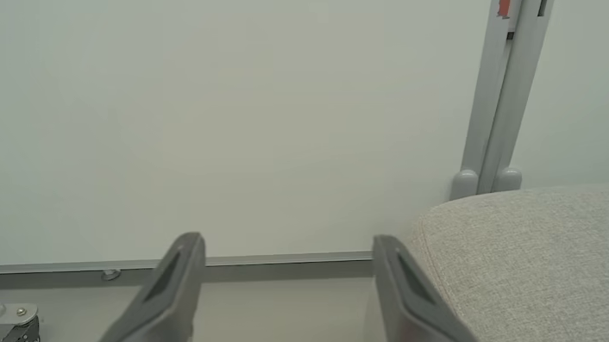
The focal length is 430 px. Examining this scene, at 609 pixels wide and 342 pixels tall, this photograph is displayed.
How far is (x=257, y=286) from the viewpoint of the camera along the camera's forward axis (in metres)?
0.804

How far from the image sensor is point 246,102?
2.106ft

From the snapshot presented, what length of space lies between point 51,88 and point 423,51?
21.41 inches

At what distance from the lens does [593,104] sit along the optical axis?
2.185ft

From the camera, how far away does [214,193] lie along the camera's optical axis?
2.320 ft

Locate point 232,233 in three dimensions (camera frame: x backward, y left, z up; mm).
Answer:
(-745, 129, -113)

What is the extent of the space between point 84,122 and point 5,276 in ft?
1.557

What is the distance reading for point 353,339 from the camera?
0.687 metres

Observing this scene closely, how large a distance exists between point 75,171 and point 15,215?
0.519 feet

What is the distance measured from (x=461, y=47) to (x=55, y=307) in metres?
0.833

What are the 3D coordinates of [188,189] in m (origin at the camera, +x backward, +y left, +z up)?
(-0.701, 0.195, -0.032)

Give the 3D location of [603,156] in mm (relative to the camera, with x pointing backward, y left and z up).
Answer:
(-706, -476, 22)

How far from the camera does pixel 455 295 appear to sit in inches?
12.82

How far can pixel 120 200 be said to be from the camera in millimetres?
704

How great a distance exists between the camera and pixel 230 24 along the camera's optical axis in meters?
0.592

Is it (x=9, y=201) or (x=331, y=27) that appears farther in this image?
(x=9, y=201)

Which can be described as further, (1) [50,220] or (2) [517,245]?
(1) [50,220]

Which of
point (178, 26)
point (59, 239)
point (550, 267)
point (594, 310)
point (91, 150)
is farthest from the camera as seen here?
point (59, 239)

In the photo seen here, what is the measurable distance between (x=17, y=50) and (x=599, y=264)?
2.362 feet

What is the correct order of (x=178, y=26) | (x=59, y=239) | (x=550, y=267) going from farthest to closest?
1. (x=59, y=239)
2. (x=178, y=26)
3. (x=550, y=267)

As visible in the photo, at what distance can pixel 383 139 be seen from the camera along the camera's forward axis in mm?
679

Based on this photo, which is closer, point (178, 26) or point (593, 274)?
point (593, 274)
